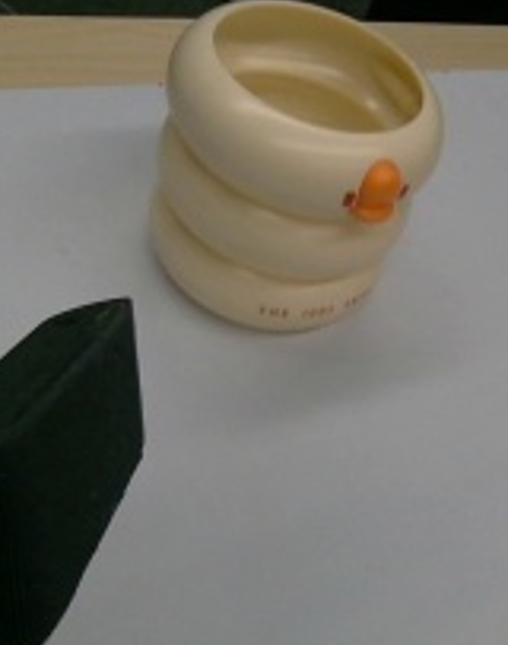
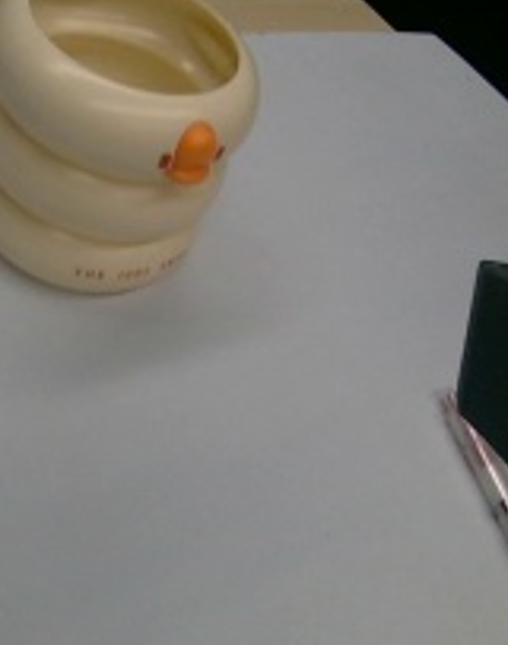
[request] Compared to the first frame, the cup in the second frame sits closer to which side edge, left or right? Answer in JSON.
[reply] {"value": "left"}
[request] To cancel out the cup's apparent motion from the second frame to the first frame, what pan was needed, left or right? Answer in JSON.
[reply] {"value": "right"}
